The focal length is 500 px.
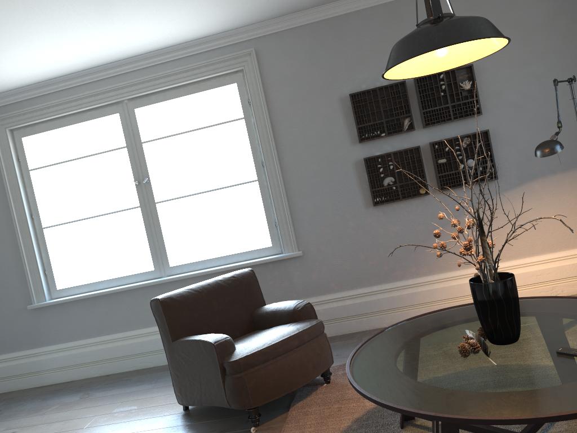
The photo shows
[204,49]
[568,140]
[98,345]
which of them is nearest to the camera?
[568,140]

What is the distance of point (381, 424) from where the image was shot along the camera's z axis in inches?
101

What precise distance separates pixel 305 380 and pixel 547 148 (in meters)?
1.91

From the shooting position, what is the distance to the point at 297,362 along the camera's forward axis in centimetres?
294

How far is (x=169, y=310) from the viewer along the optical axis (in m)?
3.27

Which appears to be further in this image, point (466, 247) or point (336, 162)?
point (336, 162)

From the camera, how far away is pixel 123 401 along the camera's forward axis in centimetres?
382

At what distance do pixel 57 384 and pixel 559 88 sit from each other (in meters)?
5.09

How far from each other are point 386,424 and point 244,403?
780 mm

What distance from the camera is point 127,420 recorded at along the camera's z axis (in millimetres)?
3406

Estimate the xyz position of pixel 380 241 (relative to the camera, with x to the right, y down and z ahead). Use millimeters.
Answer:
(784, 236, 4254)

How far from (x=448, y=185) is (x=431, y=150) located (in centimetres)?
32

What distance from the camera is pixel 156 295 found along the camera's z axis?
4564 millimetres

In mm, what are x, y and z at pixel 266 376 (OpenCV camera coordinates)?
(-125, 922, 2817)

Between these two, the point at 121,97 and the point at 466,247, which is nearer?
the point at 466,247

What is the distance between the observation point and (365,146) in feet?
13.8

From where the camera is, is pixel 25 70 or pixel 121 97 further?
pixel 121 97

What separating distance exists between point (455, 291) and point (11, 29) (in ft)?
12.6

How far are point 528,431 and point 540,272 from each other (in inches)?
88.8

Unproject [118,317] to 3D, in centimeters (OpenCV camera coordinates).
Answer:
(-158, 96, 463)

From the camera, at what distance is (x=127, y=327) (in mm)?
4627

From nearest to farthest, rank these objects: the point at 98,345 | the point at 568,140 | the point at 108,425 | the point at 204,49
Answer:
1. the point at 108,425
2. the point at 568,140
3. the point at 204,49
4. the point at 98,345

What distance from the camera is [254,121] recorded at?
14.4ft
